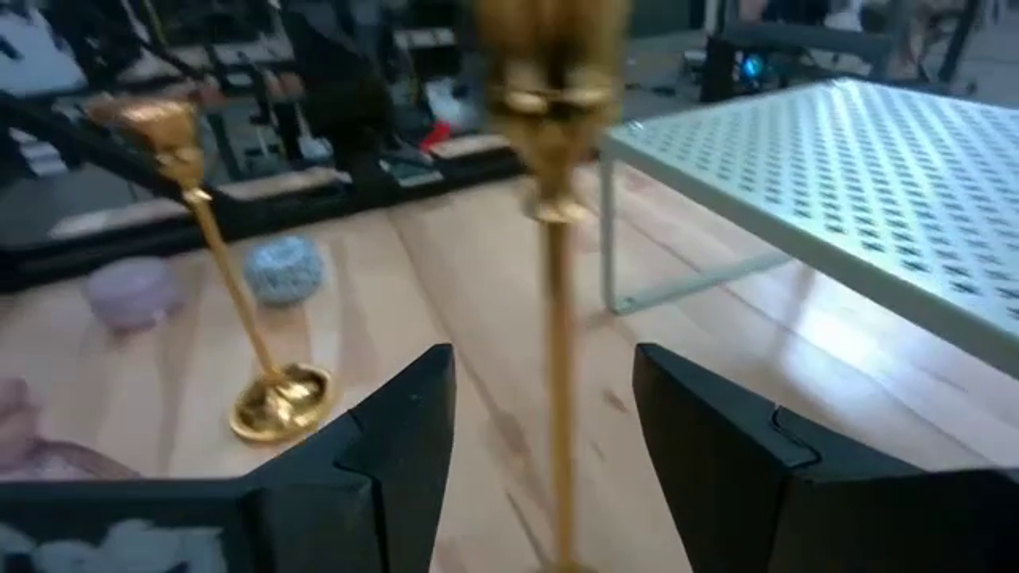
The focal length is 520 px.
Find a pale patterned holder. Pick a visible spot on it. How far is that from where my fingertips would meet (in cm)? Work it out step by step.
Where the fingertips would meet: pixel (556, 372), depth ≈ 10.9 cm
Pale patterned holder: pixel (132, 293), depth ≈ 40.6 cm
Ahead = object depth - fingertip depth = 40.6 - 10.9 = 29.7 cm
Right of the fingertips ≈ -30.7 cm
Down from the fingertips ≈ -1.1 cm
Distance = √(ahead² + right² + down²) = √(29.7² + (-30.7)² + (-1.1)²) = 42.7 cm
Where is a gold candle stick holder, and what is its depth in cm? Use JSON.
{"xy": [281, 408], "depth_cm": 31.9}
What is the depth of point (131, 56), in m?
1.55
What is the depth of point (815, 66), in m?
3.18
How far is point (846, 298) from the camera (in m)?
0.39
